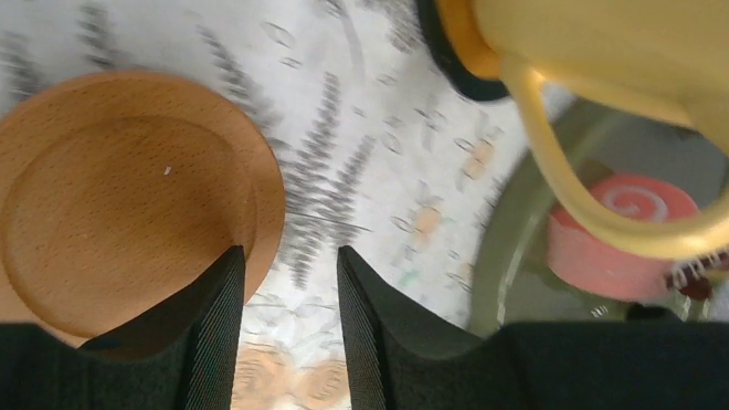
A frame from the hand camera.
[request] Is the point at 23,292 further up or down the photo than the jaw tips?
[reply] Down.
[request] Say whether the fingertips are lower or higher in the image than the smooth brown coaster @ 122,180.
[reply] Lower.
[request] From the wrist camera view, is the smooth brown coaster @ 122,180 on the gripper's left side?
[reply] Yes.
